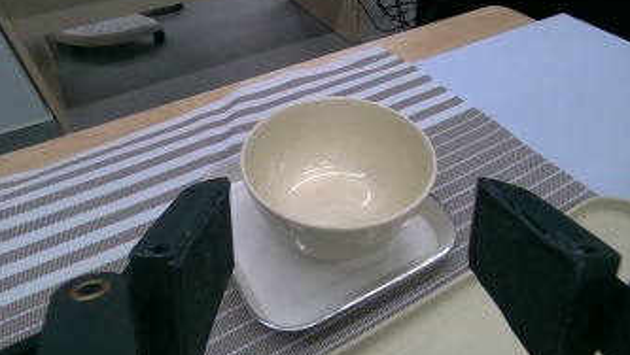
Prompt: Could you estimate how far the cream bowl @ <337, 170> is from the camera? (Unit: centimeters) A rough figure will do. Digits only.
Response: 31

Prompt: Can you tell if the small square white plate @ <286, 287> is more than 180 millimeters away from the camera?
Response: Yes

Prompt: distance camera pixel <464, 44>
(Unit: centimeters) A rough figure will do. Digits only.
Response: 52

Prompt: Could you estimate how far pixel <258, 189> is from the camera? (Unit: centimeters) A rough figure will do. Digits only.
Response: 26

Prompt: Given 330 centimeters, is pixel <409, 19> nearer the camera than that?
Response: Yes

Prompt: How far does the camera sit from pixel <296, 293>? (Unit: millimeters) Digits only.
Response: 260

